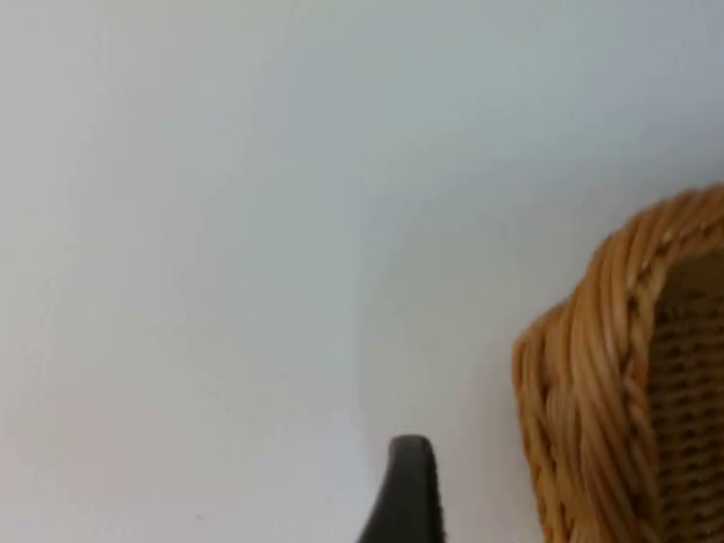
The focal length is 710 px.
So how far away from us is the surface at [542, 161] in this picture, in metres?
0.244 metres
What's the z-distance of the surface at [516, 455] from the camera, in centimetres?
23.4 centimetres
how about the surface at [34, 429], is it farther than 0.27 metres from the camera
no
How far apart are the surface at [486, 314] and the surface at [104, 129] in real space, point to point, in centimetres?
12.9 centimetres
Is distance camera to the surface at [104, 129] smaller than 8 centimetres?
no
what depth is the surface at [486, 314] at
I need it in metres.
0.233 metres
